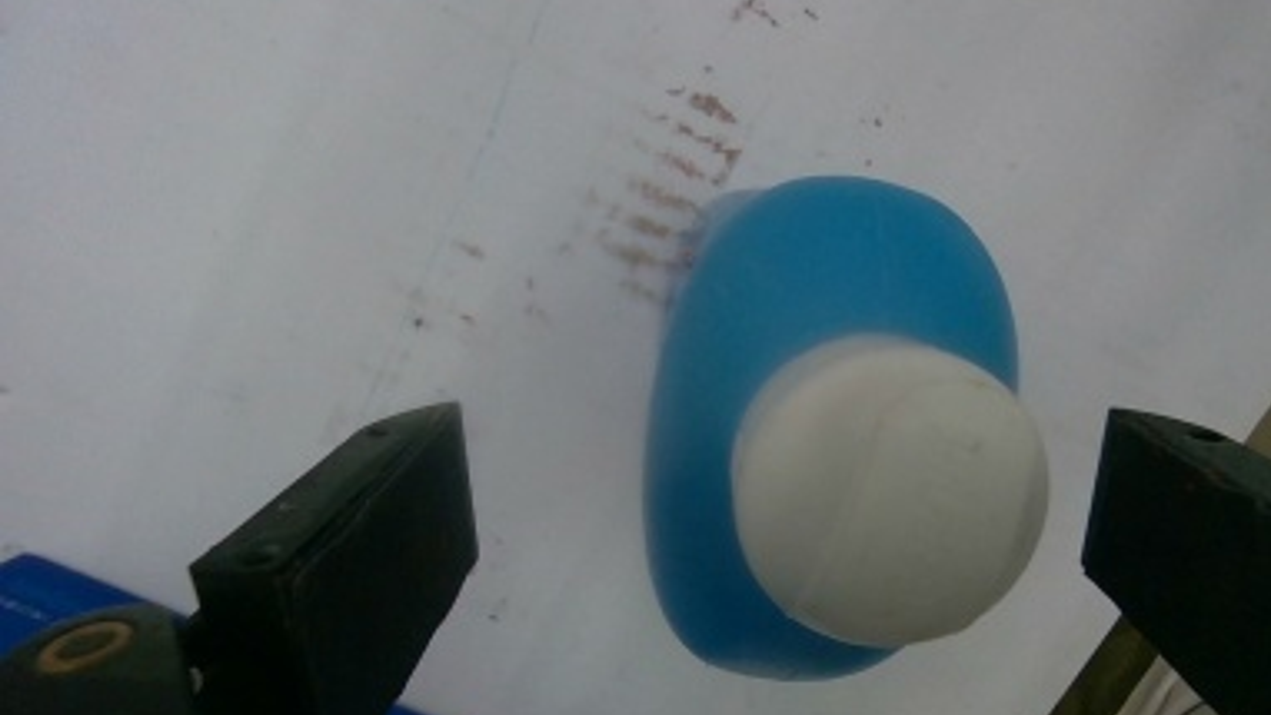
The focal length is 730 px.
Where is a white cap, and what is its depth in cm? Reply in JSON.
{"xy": [890, 463], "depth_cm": 6.4}
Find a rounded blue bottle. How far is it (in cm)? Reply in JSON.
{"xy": [840, 261], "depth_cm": 9.0}
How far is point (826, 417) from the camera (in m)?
0.069
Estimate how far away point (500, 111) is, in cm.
23.9
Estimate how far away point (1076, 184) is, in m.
0.256
